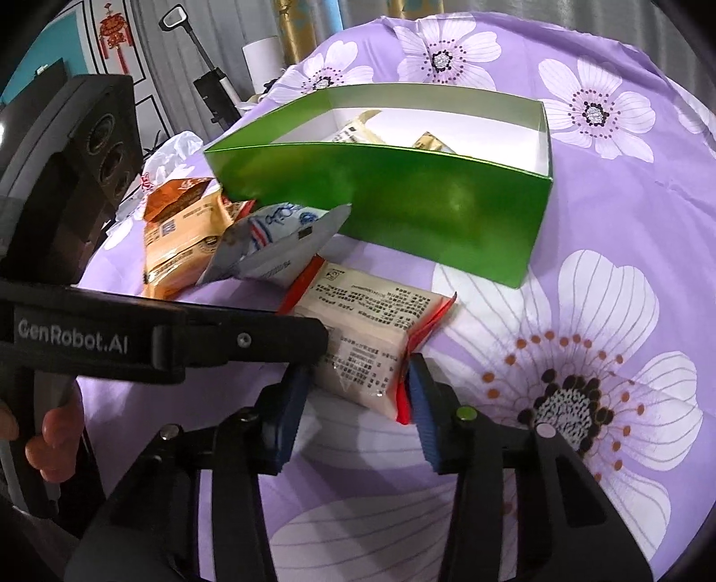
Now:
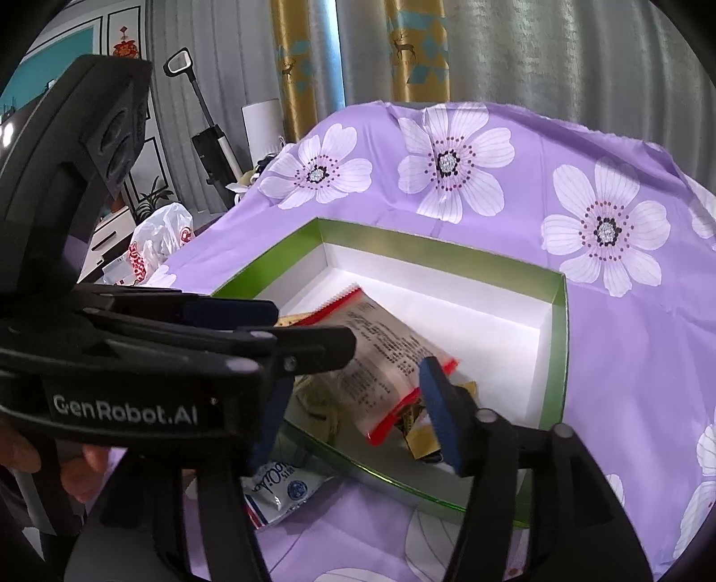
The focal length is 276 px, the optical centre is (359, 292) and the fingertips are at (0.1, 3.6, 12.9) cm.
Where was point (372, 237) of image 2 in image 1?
[375, 94]
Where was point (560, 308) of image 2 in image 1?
[543, 133]
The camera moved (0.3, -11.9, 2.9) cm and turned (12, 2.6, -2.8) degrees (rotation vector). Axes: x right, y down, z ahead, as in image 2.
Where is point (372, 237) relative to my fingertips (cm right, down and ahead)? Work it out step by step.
In image 1: (375, 94)
Lens distortion: too large to triangulate
Estimated depth ≈ 28.1 cm
Right of the camera = (x − centre x) × depth / focal length = (372 − 359) × 28.1 / 276 = 1.3 cm
Down from the camera = (y − centre y) × depth / focal length = (237 − 292) × 28.1 / 276 = -5.6 cm
From the fingertips = (right, down, depth) − fingertips = (1.3, -5.6, 28.1) − (0.1, 3.6, 12.9) = (1.2, -9.2, 15.2) cm
If I closed now, would that point be between the fingertips? no
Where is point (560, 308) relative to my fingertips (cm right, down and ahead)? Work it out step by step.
In image 1: (543, 133)
Lens distortion: too large to triangulate
Estimated depth ≈ 17.6 cm
Right of the camera ≈ 15.9 cm
Down from the camera ≈ 1.2 cm
From the fingertips = (right, down, depth) − fingertips = (15.9, 1.2, 17.6) − (0.1, 3.6, 12.9) = (15.8, -2.4, 4.7) cm
If I closed now, would that point be between the fingertips? no
